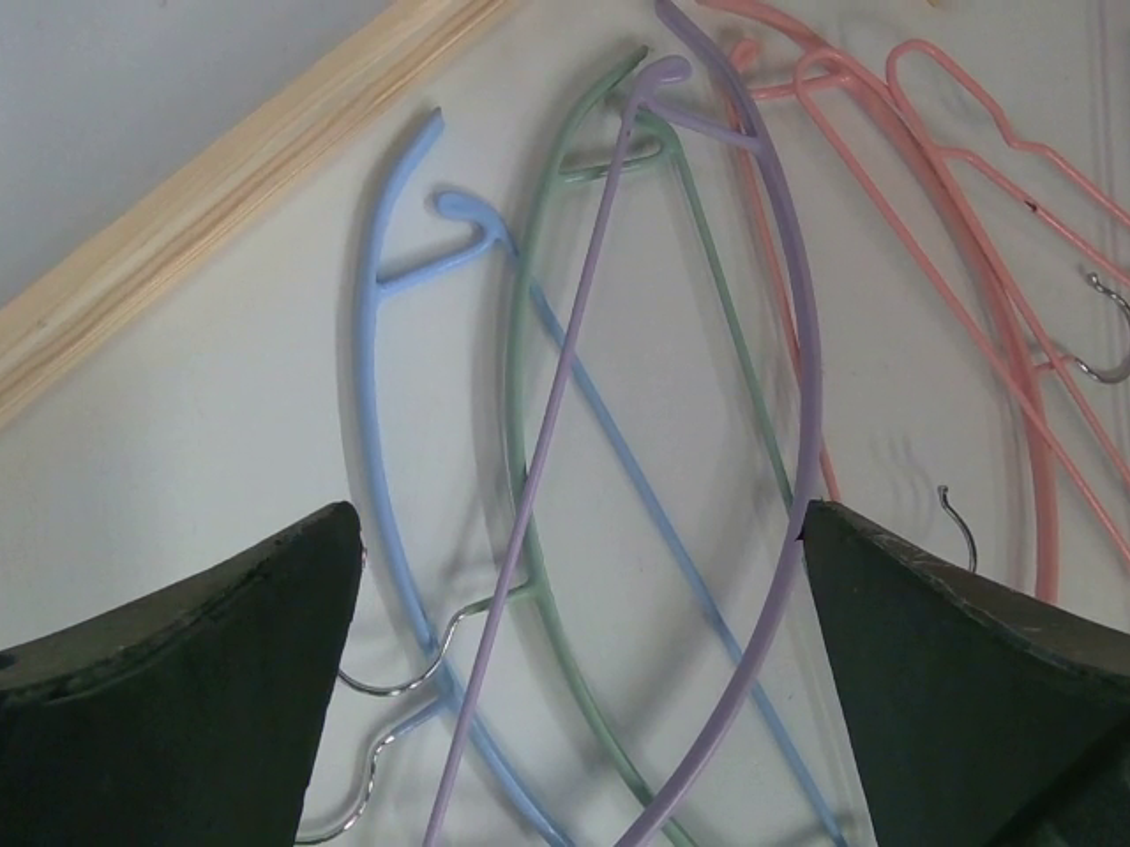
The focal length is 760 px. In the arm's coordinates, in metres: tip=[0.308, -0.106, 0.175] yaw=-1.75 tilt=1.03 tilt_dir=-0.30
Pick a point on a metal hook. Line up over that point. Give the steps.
Metal hook: pixel (941, 489)
Where the gripper would land: (501, 525)
Gap right in the picture ≈ 0.205 m
Gap up in the picture ≈ 0.016 m
Picture right, in the arm's axes = (cos(yaw), sin(yaw)) = (cos(-1.75), sin(-1.75)) = (-0.178, -0.984)
Picture up, in the arm's axes = (-sin(yaw), cos(yaw)) = (0.984, -0.178)
Move = gap right × picture right + gap up × picture up = 0.205 × (-0.178, -0.984) + 0.016 × (0.984, -0.178) = (-0.021, -0.205) m
New position = tip + move = (0.308, -0.106) + (-0.021, -0.205) = (0.287, -0.311) m
Length of the move = √((-0.021)² + (-0.205)²) = 0.206 m
Already lined up (within 0.02 m)? 0.206 ≥ 0.02, so no
